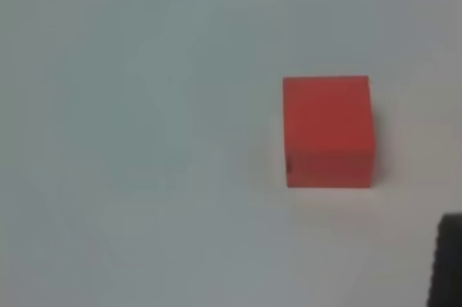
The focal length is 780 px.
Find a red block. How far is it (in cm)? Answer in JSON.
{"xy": [326, 109], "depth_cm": 35.9}
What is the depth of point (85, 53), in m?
0.449
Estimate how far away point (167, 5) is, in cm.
46.1
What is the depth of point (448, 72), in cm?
40.2
